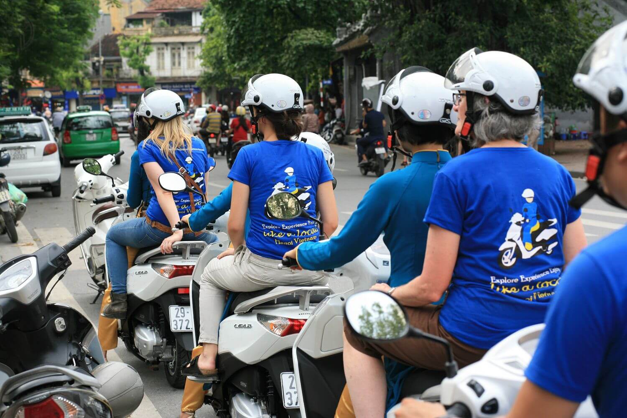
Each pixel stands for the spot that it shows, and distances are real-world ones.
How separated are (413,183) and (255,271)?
120 centimetres

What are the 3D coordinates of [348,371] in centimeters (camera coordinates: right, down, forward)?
(11, 54, 248)

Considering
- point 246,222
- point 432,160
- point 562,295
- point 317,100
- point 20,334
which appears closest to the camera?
point 562,295

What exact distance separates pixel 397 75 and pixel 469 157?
0.63m

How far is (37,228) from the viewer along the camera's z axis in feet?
38.8

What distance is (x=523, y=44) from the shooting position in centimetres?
1888

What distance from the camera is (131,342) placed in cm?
515

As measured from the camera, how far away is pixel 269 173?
142 inches

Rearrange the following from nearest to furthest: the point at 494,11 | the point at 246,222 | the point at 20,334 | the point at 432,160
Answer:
the point at 432,160
the point at 20,334
the point at 246,222
the point at 494,11

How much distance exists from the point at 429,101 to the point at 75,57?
99.4ft

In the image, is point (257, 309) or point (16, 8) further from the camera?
point (16, 8)

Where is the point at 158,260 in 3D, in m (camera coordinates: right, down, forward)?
(-1.01, 0.34, 4.94)

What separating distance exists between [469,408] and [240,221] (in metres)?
2.19

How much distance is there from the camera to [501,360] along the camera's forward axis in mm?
1704

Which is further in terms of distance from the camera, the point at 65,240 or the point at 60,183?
the point at 60,183

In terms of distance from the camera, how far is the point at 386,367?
2.51 m

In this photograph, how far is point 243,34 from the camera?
31.2 metres

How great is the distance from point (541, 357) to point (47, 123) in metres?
16.4

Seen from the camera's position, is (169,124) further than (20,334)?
Yes

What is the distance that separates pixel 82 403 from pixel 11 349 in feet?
2.17

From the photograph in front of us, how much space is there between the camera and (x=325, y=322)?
2.93 meters

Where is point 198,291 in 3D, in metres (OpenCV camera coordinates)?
(-0.66, 0.47, 4.30)

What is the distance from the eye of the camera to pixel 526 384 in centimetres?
141
